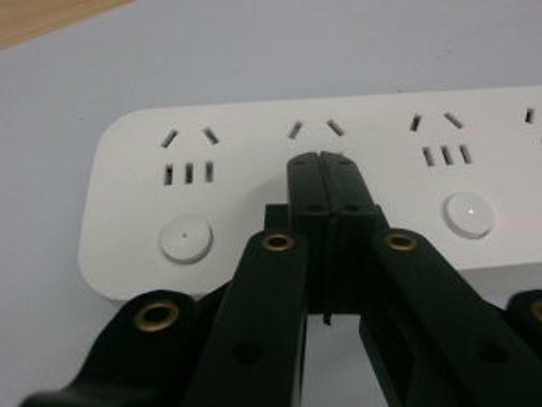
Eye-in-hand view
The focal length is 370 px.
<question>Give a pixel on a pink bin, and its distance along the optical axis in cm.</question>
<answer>No pink bin in this image.</answer>
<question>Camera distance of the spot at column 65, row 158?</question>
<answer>16.5 cm.</answer>
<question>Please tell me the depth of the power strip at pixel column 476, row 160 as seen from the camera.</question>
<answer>11.9 cm.</answer>
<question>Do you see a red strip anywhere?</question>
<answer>No.</answer>
